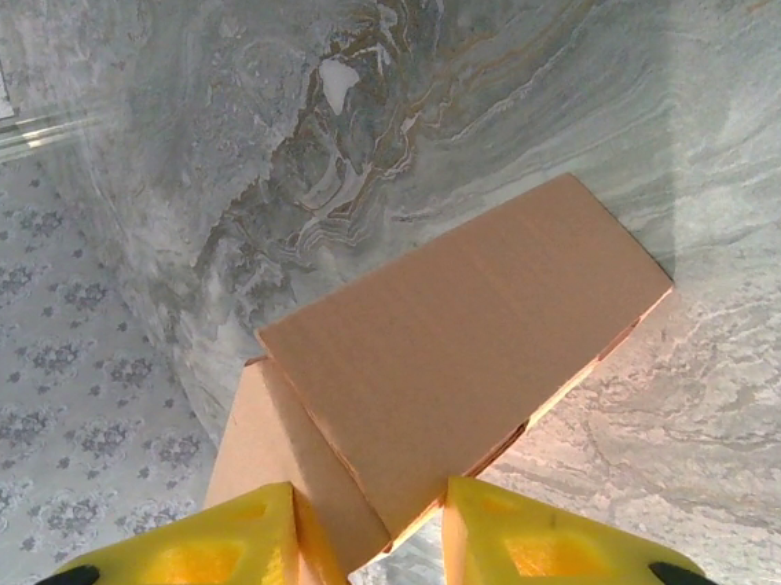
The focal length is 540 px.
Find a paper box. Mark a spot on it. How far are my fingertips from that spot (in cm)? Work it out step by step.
Where the fingertips would meet: pixel (375, 508), depth ~ 9.3 cm
Paper box: pixel (389, 387), depth ~ 9.3 cm
Forward = object depth - fingertip depth = 9.3 - 9.3 = 0.0 cm
Right of the fingertips ~ 0.3 cm
Down from the fingertips ~ -2.1 cm
Total distance = sqrt(forward**2 + right**2 + down**2) = sqrt(0.0**2 + 0.3**2 + (-2.1)**2) = 2.1 cm
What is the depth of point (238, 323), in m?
0.387
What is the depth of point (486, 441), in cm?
9.5
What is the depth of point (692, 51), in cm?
11.1
